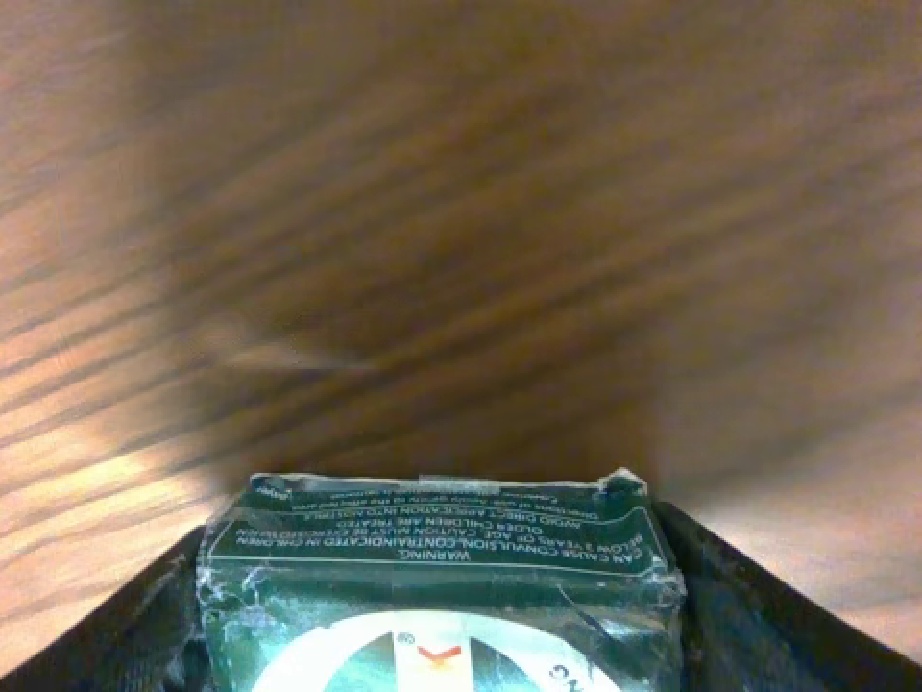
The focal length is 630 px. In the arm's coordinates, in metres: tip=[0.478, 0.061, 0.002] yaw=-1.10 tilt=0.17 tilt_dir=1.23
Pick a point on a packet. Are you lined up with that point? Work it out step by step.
Packet: pixel (438, 585)
Where the gripper would land: (417, 572)
Gap right in the picture ~ 0.005 m
Gap up in the picture ~ 0.012 m, ignoring height (the point only appears below the landing spot because of the viewpoint)
Picture right, in the arm's axes = (cos(yaw), sin(yaw)) = (cos(-1.10), sin(-1.10)) = (0.454, -0.891)
Picture up, in the arm's axes = (-sin(yaw), cos(yaw)) = (0.891, 0.454)
Move = gap right * picture right + gap up * picture up = 0.005 * (0.454, -0.891) + 0.012 * (0.891, 0.454) = (0.013, 0.001) m
New position = tip + move = (0.478, 0.061) + (0.013, 0.001) = (0.491, 0.062) m
Distance to move = sqrt(0.013**2 + 0.001**2) = 0.013 m
Lined up (within 0.02 m)? 0.013 < 0.02, so yes
